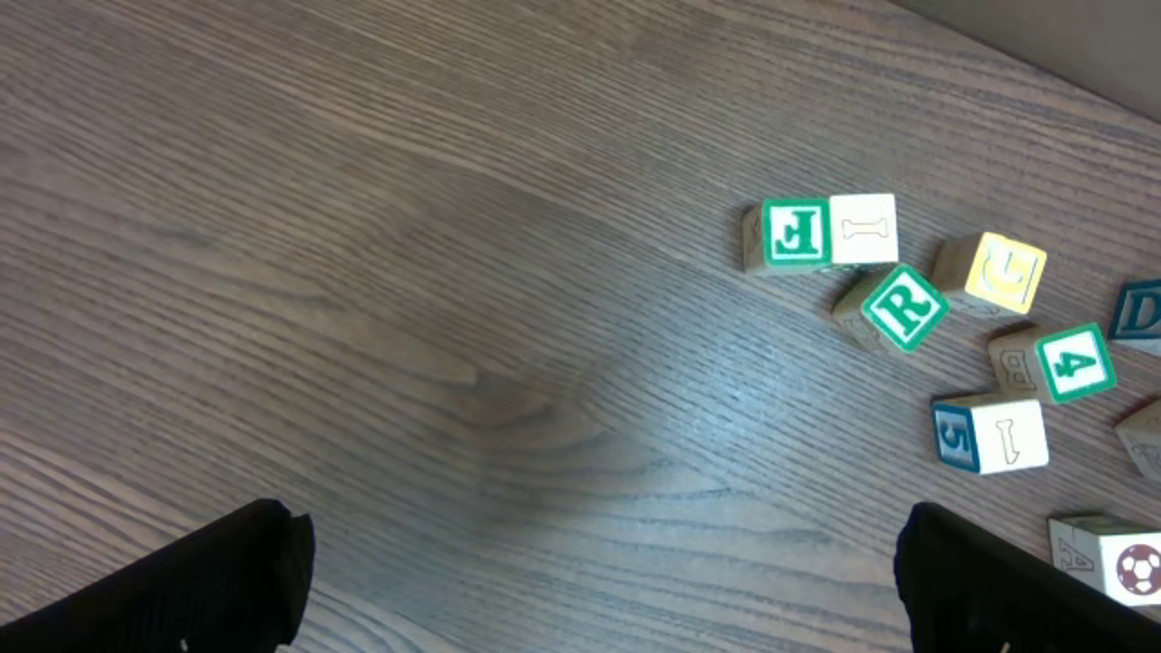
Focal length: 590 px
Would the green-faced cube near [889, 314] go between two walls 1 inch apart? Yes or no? no
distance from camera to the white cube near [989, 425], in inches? 9.9 inches
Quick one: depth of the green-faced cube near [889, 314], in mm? 255 millimeters
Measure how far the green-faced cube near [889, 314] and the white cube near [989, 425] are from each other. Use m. 0.064 meters
